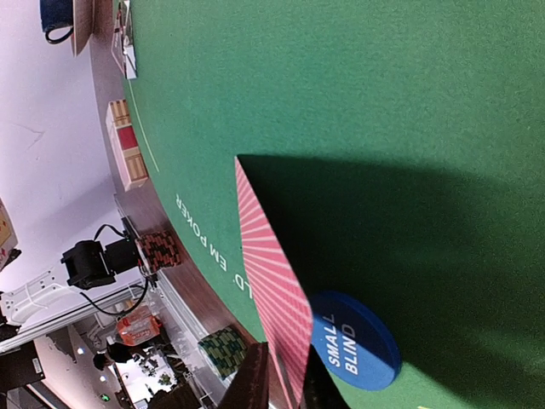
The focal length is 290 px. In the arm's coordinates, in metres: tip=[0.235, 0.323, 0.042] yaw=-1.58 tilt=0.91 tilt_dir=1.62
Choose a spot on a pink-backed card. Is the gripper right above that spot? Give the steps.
Pink-backed card: at (286, 341)
Going straight down, the gripper lands at: (326, 326)
Error right in the picture ~ 0.005 m, ignoring height (the point only appears left of the landing spot because of the viewpoint)
Error up in the picture ~ 0.017 m, ignoring height (the point only appears below the landing spot because of the viewpoint)
Picture right, in the arm's axes = (cos(yaw), sin(yaw)) = (cos(-1.58), sin(-1.58)) = (-0.009, -1.000)
Picture up, in the arm's axes = (-sin(yaw), cos(yaw)) = (1.000, -0.009)
Move = error right * picture right + error up * picture up = 0.005 * (-0.009, -1.000) + 0.017 * (1.000, -0.009) = (0.017, -0.005) m
New position = tip + move = (0.235, 0.323) + (0.017, -0.005) = (0.252, 0.318) m
Length of the move = sqrt(0.017**2 + (-0.005)**2) = 0.018 m
Lined up (within 0.02 m)? 0.018 < 0.02, so yes
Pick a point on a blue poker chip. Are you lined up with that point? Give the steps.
Blue poker chip: at (356, 347)
Going straight down, the gripper lands at: (326, 326)
Error right in the picture ~ 0.015 m
Error up in the picture ~ 0.000 m
Picture right, in the arm's axes = (cos(yaw), sin(yaw)) = (cos(-1.58), sin(-1.58)) = (-0.009, -1.000)
Picture up, in the arm's axes = (-sin(yaw), cos(yaw)) = (1.000, -0.009)
Move = error right * picture right + error up * picture up = 0.015 * (-0.009, -1.000) + 0.000 * (1.000, -0.009) = (0.000, -0.015) m
New position = tip + move = (0.235, 0.323) + (0.000, -0.015) = (0.235, 0.308) m
Length of the move = sqrt(0.000**2 + (-0.015)**2) = 0.015 m
Lined up (within 0.02 m)? 0.015 < 0.02, so yes
